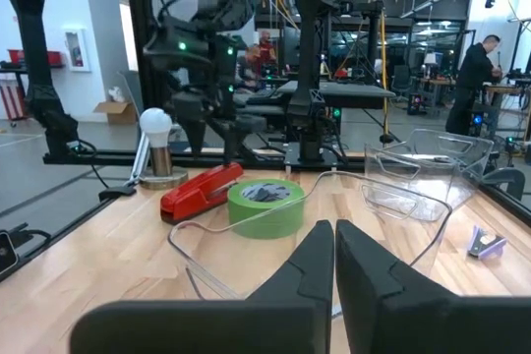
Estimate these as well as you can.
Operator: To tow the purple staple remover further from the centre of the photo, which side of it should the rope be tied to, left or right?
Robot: right
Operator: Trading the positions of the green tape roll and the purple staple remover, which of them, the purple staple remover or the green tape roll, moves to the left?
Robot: the purple staple remover
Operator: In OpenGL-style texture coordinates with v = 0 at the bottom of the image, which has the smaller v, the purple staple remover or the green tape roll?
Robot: the purple staple remover
